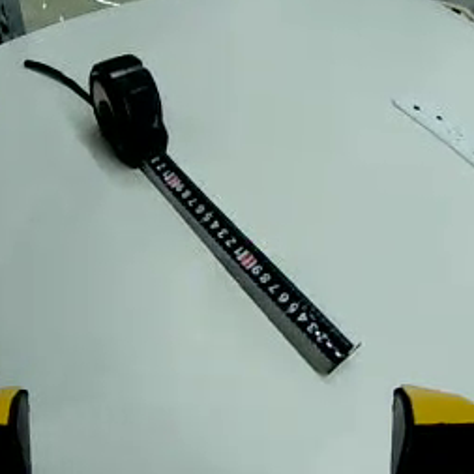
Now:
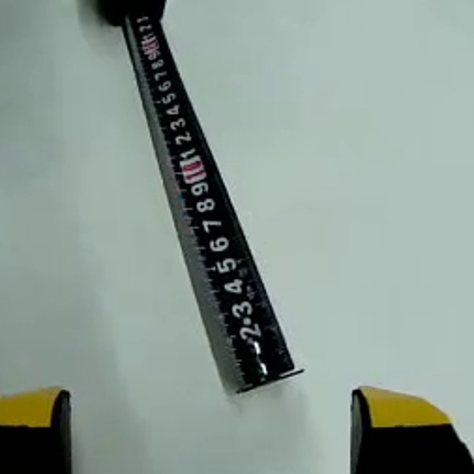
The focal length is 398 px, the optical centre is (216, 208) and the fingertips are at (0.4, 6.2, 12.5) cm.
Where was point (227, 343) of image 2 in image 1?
[314, 348]
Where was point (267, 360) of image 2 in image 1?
[338, 348]
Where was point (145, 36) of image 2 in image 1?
[164, 173]
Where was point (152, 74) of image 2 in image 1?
[185, 202]
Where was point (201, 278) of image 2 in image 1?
[281, 317]
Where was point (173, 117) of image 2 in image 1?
[217, 229]
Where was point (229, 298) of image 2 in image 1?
[303, 324]
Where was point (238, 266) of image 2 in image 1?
[300, 305]
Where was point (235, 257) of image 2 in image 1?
[295, 301]
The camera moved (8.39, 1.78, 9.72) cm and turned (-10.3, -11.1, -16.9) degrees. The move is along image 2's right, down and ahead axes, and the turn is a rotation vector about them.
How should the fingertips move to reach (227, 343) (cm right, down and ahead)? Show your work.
In image 1: (314, 348)
Lens distortion: noticeable, but triangulation still works here
With the camera's turn undone = (314, 348) rotated by (10.3, 11.1, 16.9) degrees = (356, 311)
Shift in x = 356 - 227 = 129 px
Pixels from centre = 356 - 216 = 140 px
Depth = (focal length * move right - pixels from centre * move ahead) / shift = (398 * 8.39 - 140 * 9.72) / 129 = (3339.22 - 1360.8) / 129 = 1978.42 / 129 = 15.3 cm
Right of the camera ≈ 0.4 cm
Down from the camera ≈ 5.4 cm
From the fingertips = (right, down, depth) - fingertips = (0.4, 5.4, 15.3) - (0.4, 6.2, 12.5) = (0.0, -0.8, 2.8) cm
Between the fingers? no
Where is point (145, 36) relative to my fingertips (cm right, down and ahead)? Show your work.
In image 1: (164, 173)
Lens distortion: noticeable, but triangulation still works here
With the camera's turn undone = (164, 173) rotated by (10.3, 11.1, 16.9) degrees = (264, 97)
Shift in x = 264 - 145 = 119 px
Pixels from centre = 264 - 216 = 48 px
Depth = (focal length * move right - pixels from centre * move ahead) / shift = (398 * 8.39 - 48 * 9.72) / 119 = (3339.22 - 466.56) / 119 = 2872.66 / 119 = 24.1 cm
Right of the camera ≈ -4.7 cm
Down from the camera ≈ -11.3 cm
From the fingertips = (right, down, depth) - fingertips = (-4.7, -11.3, 24.1) - (0.4, 6.2, 12.5) = (-5.1, -17.5, 11.6) cm
Between the fingers? no
